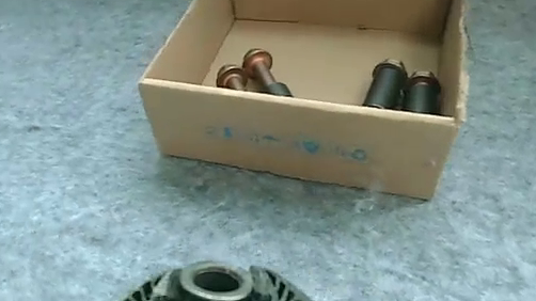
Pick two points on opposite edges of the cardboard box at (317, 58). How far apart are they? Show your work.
Real size ≈ 16.2 cm
Opposite edges: (170, 35), (467, 83)
Size in pixels = √((467 − 170)² + (83 − 35)²) = 301 px
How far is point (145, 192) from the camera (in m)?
0.270
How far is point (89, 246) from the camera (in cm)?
25.0
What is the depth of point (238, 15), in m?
0.355
